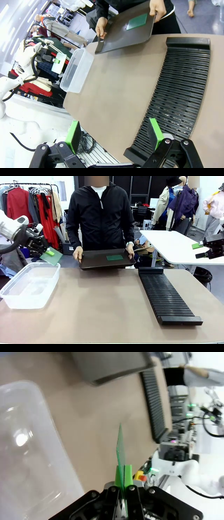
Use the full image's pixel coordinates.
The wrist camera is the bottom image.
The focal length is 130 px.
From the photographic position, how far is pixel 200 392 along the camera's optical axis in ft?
8.619

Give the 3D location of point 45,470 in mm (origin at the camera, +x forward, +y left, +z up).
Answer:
(300, 177, -87)

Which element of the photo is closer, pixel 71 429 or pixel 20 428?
pixel 20 428

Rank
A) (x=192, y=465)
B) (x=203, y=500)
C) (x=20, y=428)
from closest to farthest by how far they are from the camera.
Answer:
1. (x=20, y=428)
2. (x=192, y=465)
3. (x=203, y=500)

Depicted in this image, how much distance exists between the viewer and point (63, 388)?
12.67 inches

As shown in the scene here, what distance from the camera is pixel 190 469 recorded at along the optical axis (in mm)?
776

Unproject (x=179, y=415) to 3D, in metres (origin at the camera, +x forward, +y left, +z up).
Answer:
(2.218, -1.306, 0.428)

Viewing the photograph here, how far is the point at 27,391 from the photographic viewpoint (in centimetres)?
17.9

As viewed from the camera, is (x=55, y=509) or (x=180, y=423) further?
(x=180, y=423)

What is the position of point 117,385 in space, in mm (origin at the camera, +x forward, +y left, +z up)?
(483, -22, 210)

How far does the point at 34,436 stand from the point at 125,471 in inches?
9.99

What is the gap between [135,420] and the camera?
588 mm

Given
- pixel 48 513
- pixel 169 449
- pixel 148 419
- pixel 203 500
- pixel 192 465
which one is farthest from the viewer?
pixel 169 449

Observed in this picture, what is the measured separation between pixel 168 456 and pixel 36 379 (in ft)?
11.600

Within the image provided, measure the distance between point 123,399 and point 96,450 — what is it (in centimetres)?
24.6

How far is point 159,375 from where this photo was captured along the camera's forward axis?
77.6cm

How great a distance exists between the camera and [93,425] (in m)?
0.409

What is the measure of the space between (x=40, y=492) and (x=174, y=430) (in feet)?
8.638

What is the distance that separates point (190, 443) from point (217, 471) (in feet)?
5.814

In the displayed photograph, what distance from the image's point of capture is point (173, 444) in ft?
8.623

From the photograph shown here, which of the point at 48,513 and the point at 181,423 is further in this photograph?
the point at 181,423

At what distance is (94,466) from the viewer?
424 mm

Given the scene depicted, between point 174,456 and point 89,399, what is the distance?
3349 millimetres
